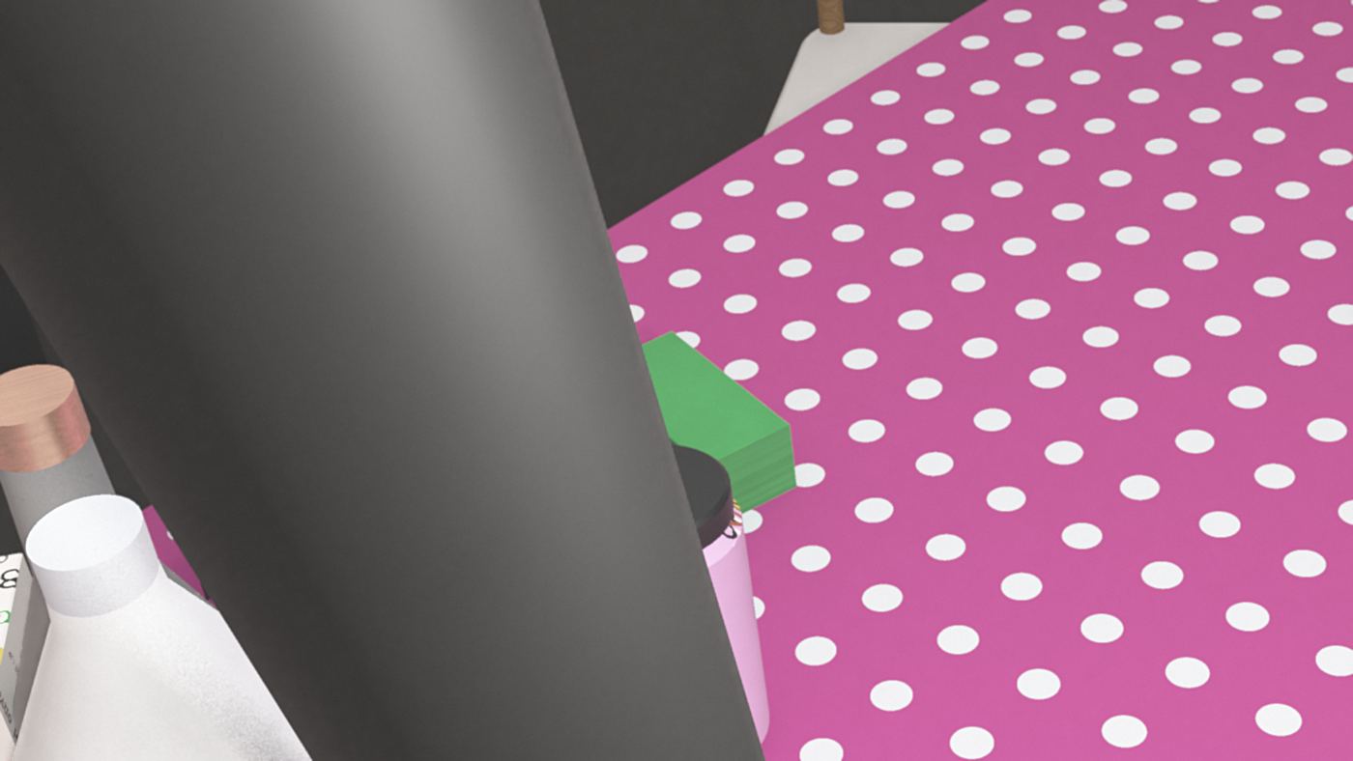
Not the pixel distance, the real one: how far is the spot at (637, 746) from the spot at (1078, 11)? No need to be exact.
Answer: Looks like 114 centimetres.
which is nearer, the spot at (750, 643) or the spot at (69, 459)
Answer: The spot at (69, 459).
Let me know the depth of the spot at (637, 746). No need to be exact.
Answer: 31 centimetres, roughly.
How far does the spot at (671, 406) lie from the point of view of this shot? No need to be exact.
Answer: Roughly 102 centimetres from the viewpoint.
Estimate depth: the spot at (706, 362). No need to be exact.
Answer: That's 104 centimetres.
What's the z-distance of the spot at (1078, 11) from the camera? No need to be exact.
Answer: The depth is 138 centimetres.
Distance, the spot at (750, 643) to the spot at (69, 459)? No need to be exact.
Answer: Roughly 32 centimetres in a straight line.
